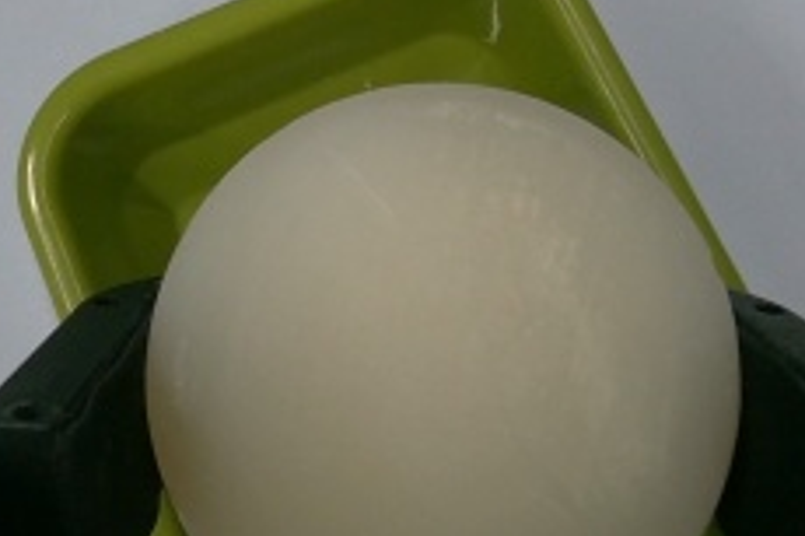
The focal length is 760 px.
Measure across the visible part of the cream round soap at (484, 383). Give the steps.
Actual size: about 5.9 cm
Opposite edges: (148, 383), (736, 383)
Apparent size = 736 - 148 = 588 px
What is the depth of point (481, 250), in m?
0.068
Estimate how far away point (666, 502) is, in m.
0.071
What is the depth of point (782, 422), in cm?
7.5
